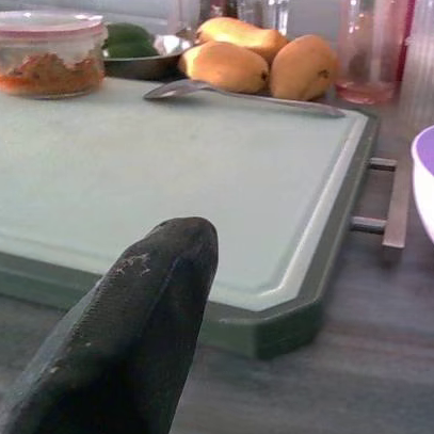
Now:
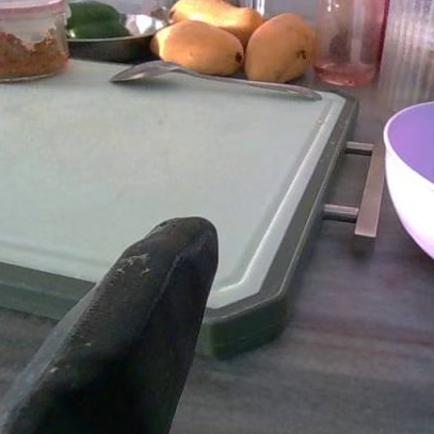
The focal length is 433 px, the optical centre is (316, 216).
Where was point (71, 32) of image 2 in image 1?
[105, 52]
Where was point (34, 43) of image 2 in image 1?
[75, 62]
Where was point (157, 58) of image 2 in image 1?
[185, 76]
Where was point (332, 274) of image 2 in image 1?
[361, 282]
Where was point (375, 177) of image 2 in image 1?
[400, 191]
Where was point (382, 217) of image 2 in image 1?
[409, 229]
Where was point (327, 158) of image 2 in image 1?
[354, 172]
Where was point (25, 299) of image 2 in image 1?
[77, 299]
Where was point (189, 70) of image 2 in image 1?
[217, 88]
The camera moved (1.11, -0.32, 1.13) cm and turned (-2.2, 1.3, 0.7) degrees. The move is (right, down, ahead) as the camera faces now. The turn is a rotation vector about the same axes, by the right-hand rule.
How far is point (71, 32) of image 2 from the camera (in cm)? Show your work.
Match in image 1: (105, 52)
Lens distortion: small
Corrected for the turn = (105, 52) rotated by (2.2, -1.3, -0.7) degrees = (87, 33)
Disparity in x = 87 − 71 = 16 px
Pixels from centre = 87 − 316 = -229 px
Depth = (focal length × move right − pixels from centre × move ahead) / disparity = (433 × 1.11 − (-229) × 1.13) / 16 = (480.63 − (-258.77)) / 16 = 739.4 / 16 = 46.2 cm
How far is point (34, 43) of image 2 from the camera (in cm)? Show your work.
Match in image 1: (75, 62)
Lens distortion: small
Corrected for the turn = (75, 62) rotated by (2.2, -1.3, -0.7) degrees = (56, 44)
Disparity in x = 56 − 34 = 22 px
Pixels from centre = 56 − 316 = -260 px
Depth = (focal length × move right − pixels from centre × move ahead) / disparity = (433 × 1.11 − (-260) × 1.13) / 22 = (480.63 − (-293.8)) / 22 = 774.43 / 22 = 35.2 cm
